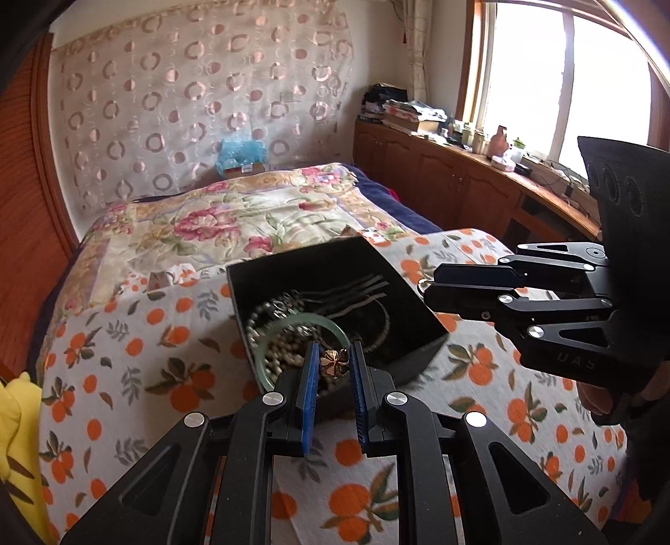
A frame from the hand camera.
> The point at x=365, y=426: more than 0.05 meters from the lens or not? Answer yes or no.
Yes
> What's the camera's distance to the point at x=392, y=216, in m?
Around 1.01 meters
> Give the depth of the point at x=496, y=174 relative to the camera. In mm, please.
Around 1030 millimeters
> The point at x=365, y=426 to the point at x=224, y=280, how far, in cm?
Around 23 centimeters
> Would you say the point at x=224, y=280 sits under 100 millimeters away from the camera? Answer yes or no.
No
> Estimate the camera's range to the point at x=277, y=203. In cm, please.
Around 103 centimeters
